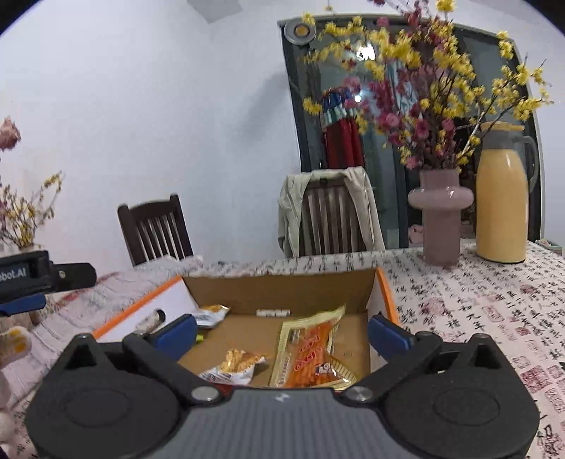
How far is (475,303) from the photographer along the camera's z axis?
1.059 feet

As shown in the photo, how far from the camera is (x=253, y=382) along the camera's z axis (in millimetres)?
262

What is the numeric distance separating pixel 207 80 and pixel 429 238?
1.912m

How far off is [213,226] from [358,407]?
66.79 inches

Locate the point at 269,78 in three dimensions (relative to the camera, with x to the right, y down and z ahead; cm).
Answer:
(-11.0, -136.9, 170.9)

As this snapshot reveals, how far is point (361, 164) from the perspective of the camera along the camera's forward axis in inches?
54.00

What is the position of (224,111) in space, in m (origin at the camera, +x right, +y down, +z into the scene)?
(-0.435, -1.054, 1.699)

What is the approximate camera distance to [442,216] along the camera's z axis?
18.24 inches

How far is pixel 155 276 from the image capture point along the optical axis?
0.602 meters

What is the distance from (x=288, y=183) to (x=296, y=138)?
27.92 inches

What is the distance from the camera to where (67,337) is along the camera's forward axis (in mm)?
356

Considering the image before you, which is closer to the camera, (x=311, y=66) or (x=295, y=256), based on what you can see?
(x=295, y=256)

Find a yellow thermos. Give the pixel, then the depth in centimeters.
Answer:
(501, 208), 40.9 centimeters

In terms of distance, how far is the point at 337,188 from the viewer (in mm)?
1344

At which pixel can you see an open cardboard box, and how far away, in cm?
(283, 290), 39.2 cm

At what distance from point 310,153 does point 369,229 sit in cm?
92.3

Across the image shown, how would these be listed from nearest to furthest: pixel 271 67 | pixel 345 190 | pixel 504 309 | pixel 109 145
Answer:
pixel 504 309 < pixel 109 145 < pixel 345 190 < pixel 271 67

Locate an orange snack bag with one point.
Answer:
[311, 353]

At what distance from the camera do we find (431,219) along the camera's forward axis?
1.596 feet

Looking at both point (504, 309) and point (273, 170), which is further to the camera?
point (273, 170)

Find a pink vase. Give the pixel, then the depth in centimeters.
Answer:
(440, 215), 46.6 centimeters
